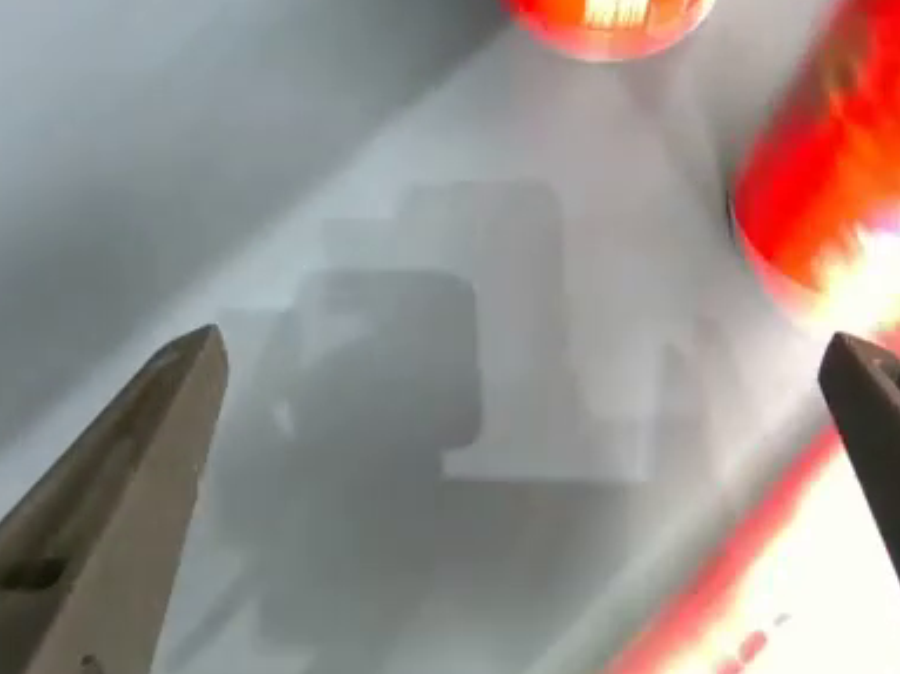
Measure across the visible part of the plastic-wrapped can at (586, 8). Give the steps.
Real span ≈ 5.7 cm
Edge pixels: (513, 8), (710, 8)
Span in pixels = 710 - 513 = 197 px
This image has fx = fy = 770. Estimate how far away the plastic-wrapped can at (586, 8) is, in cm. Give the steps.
Distance from the camera = focal length · real span / span in pixels = 770 · 5.7 / 197 = 22.3 cm
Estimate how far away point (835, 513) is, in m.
0.192
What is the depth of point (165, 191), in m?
0.225
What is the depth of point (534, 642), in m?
0.179
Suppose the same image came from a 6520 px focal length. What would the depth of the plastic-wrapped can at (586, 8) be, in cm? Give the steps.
Distance from the camera = focal length · real span / span in pixels = 6520 · 5.7 / 197 = 188.6 cm
